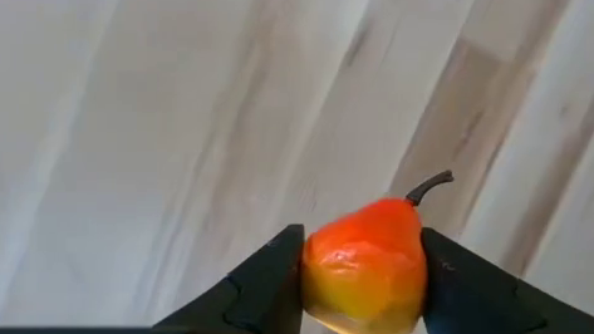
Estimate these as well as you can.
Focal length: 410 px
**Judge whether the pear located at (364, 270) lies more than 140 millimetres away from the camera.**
Nope

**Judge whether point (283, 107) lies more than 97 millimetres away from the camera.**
Yep

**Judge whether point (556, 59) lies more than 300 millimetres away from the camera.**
Nope

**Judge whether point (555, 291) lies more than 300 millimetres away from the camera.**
Nope

